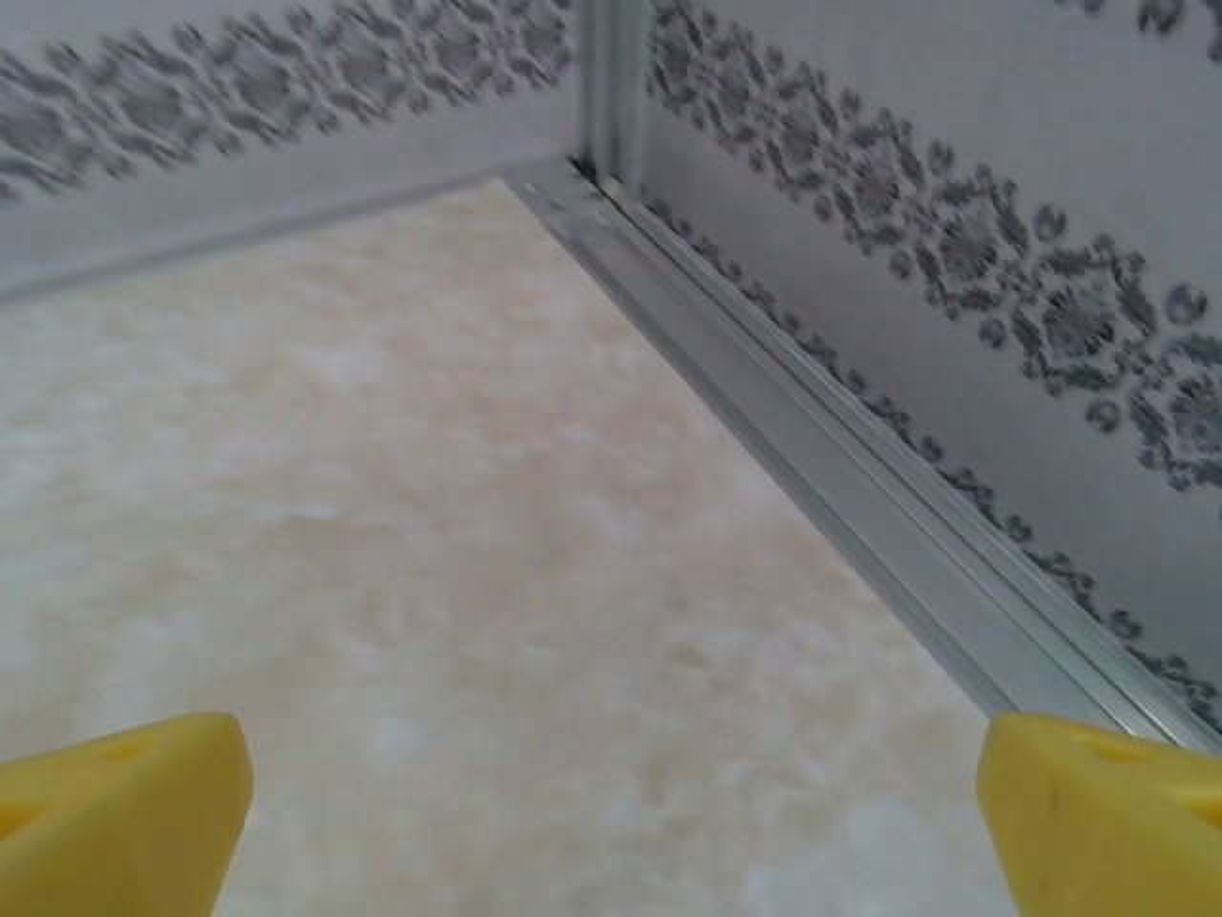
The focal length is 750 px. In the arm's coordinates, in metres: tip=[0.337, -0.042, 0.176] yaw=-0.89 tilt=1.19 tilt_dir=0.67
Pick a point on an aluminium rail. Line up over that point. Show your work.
Aluminium rail: pixel (823, 461)
Spot straight below the gripper: below the picture
Error right in the picture ≈ 0.107 m
Error up in the picture ≈ 0.204 m
Picture right, in the arm's axes = (cos(yaw), sin(yaw)) = (cos(-0.89), sin(-0.89)) = (0.629, -0.777)
Picture up, in the arm's axes = (-sin(yaw), cos(yaw)) = (0.777, 0.629)
Move = error right × picture right + error up × picture up = 0.107 × (0.629, -0.777) + 0.204 × (0.777, 0.629) = (0.226, 0.045) m
Goal = tip + move = (0.337, -0.042) + (0.226, 0.045) = (0.563, 0.003) m
Length of the move = √(0.226² + 0.045²) = 0.230 m
Already lined up (within 0.02 m)? 0.230 ≥ 0.02, so no
